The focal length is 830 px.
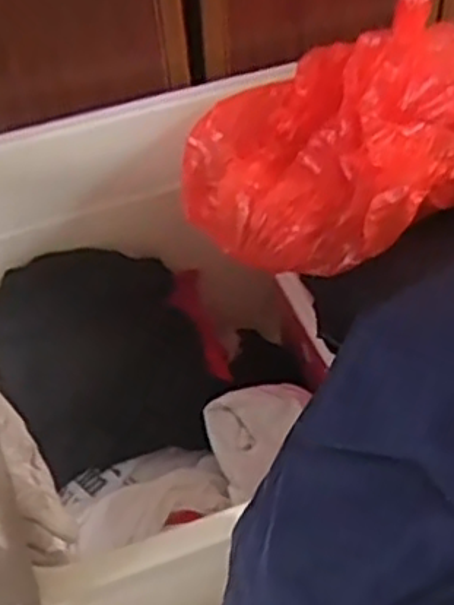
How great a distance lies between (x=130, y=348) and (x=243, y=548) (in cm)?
38.9

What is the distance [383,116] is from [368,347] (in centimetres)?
37.0

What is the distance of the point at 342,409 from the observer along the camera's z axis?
0.497 metres

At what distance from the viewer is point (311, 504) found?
18.89 inches

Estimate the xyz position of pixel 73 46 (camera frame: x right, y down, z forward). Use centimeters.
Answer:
(-15.8, -26.5, 90.5)

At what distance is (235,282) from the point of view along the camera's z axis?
1015 mm

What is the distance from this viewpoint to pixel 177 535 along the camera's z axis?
54.4 centimetres

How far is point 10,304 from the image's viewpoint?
2.934ft

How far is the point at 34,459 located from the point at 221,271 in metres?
0.395

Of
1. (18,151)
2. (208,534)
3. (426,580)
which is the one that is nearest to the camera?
(426,580)

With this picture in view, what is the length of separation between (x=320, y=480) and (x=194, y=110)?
50.3 cm

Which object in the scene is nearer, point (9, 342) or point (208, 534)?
point (208, 534)

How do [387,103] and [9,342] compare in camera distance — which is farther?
[9,342]

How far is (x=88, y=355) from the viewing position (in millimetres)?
860

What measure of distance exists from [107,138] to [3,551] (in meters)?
0.493

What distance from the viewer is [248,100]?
3.073 feet

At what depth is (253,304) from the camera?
41.15 inches

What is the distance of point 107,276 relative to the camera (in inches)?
35.47

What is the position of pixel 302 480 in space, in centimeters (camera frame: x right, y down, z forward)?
(4.6, 10.8, 49.4)

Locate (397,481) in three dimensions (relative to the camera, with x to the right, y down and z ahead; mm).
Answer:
(95, 99, 447)

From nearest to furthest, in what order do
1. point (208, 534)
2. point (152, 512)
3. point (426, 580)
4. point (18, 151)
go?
point (426, 580) → point (208, 534) → point (152, 512) → point (18, 151)

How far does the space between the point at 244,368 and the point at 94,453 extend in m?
0.311

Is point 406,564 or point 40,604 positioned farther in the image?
point 40,604
